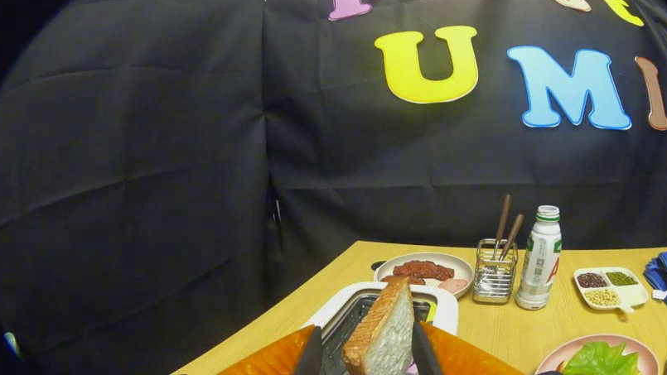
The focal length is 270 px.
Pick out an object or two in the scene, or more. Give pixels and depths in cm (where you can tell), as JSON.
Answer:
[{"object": "bread slice", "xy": [380, 343]}, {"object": "bottle", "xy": [541, 258], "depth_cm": 31.8}, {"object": "plate", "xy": [571, 350], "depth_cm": 18.3}]

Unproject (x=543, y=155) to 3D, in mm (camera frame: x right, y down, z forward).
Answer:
(577, -128, 592)

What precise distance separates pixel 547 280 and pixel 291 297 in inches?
19.67

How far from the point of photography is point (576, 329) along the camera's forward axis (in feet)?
0.779

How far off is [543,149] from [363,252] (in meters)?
0.630

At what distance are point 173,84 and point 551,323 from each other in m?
1.100

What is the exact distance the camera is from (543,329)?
0.272 metres

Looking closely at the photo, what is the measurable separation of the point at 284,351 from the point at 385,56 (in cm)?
91.0

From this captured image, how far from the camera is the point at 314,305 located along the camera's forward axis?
1.596 feet

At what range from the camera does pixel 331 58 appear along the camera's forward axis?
0.863 metres

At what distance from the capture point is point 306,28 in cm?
89.3

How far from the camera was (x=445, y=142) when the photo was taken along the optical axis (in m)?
0.733

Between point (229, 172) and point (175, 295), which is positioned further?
point (229, 172)

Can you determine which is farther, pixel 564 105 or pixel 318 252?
pixel 318 252

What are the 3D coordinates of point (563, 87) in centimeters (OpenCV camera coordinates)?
(64.2, -37.4, 52.2)

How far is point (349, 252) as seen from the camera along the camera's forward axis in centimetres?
75.6

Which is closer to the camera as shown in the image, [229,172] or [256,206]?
[229,172]

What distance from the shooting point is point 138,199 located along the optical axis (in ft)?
1.941
